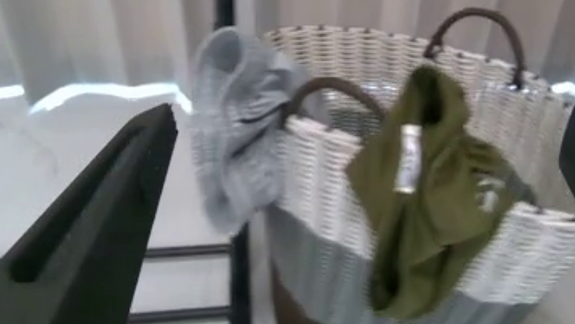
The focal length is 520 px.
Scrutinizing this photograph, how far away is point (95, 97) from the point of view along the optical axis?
148.1 centimetres

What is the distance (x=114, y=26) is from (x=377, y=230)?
1.108 m

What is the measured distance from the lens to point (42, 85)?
4.731 ft

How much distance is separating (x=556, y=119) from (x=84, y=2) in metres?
1.179

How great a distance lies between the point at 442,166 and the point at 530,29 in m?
1.226

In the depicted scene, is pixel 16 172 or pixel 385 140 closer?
pixel 385 140

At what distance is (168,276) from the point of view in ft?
3.232

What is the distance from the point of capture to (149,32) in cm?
141.5

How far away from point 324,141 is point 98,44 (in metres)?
1.084

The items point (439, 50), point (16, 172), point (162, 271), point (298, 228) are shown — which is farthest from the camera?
point (16, 172)

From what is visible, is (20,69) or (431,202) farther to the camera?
(20,69)

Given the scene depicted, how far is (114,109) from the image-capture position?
1435mm

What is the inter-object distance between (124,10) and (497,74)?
1010mm

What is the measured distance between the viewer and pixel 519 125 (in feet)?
2.305

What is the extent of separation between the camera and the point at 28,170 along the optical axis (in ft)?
4.053

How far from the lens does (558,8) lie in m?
1.414

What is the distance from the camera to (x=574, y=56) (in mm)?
1525

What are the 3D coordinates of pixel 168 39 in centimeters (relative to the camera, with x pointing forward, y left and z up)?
(141.9, 32.0, 33.3)

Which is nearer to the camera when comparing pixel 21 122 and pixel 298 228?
pixel 298 228

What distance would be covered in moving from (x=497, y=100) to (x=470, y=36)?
0.809m

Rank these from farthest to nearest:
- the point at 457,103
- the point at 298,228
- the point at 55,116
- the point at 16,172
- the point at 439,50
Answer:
the point at 55,116 > the point at 16,172 > the point at 439,50 > the point at 298,228 > the point at 457,103

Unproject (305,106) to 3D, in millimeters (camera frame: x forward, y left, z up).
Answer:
(554, -19, 59)

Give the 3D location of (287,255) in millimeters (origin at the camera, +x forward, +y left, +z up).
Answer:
(688, 0, -122)
